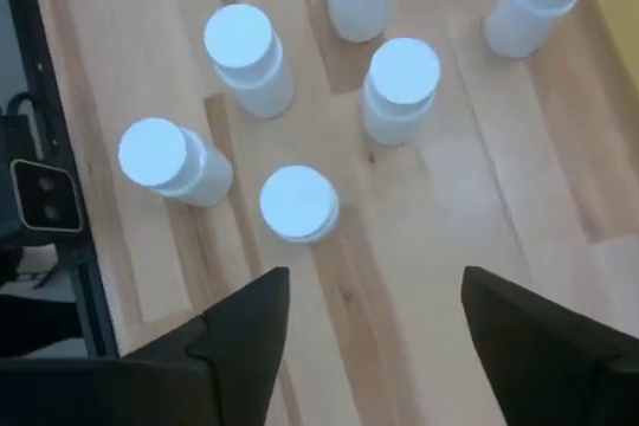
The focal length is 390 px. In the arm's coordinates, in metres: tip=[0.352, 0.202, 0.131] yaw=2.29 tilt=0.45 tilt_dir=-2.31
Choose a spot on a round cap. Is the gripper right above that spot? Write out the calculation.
Round cap: pixel (298, 195)
Spot straight below the gripper: (367, 262)
Error right in the picture ≈ -0.035 m
Error up in the picture ≈ 0.035 m
Picture right, in the arm's axes = (cos(yaw), sin(yaw)) = (cos(2.29), sin(2.29)) = (-0.659, 0.752)
Picture up, in the arm's axes = (-sin(yaw), cos(yaw)) = (-0.752, -0.659)
Move = error right × picture right + error up × picture up = -0.035 × (-0.659, 0.752) + 0.035 × (-0.752, -0.659) = (-0.003, -0.049) m
New position = tip + move = (0.352, 0.202) + (-0.003, -0.049) = (0.349, 0.153) m
Length of the move = √((-0.003)² + (-0.049)²) = 0.049 m
Lined up (within 0.02 m)? 0.049 ≥ 0.02, so no
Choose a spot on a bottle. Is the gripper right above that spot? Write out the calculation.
Bottle: pixel (175, 165)
Spot straight below the gripper: (367, 262)
Error right in the picture ≈ -0.097 m
Error up in the picture ≈ 0.050 m
Picture right, in the arm's axes = (cos(yaw), sin(yaw)) = (cos(2.29), sin(2.29)) = (-0.659, 0.752)
Picture up, in the arm's axes = (-sin(yaw), cos(yaw)) = (-0.752, -0.659)
Move = error right × picture right + error up × picture up = -0.097 × (-0.659, 0.752) + 0.050 × (-0.752, -0.659) = (0.026, -0.106) m
New position = tip + move = (0.352, 0.202) + (0.026, -0.106) = (0.378, 0.096) m
Length of the move = √(0.026² + (-0.106)²) = 0.109 m
Lined up (within 0.02 m)? 0.109 ≥ 0.02, so no
